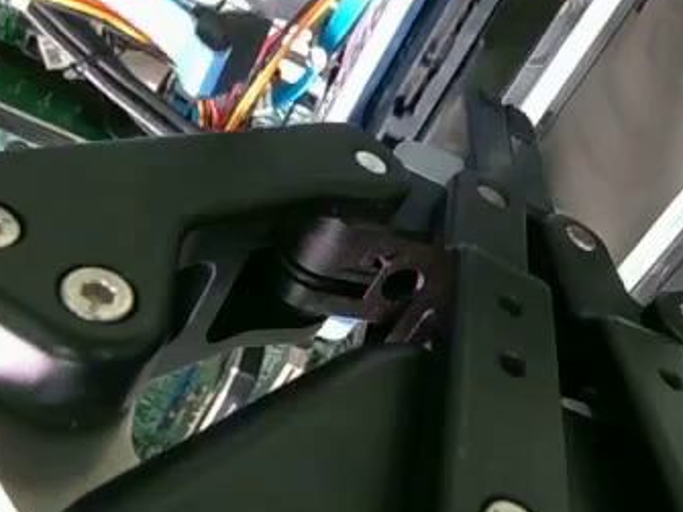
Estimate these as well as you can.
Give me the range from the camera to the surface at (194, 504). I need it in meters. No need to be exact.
Depth: 0.07 m.

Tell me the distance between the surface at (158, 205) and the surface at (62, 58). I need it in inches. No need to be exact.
Just about 10 in.

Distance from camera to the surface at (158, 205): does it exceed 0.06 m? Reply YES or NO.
YES

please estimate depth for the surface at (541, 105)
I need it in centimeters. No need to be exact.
Depth: 18 cm.

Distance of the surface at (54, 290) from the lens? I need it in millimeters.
Roughly 73 mm from the viewpoint.

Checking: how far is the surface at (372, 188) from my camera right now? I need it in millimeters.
It's 111 mm away.

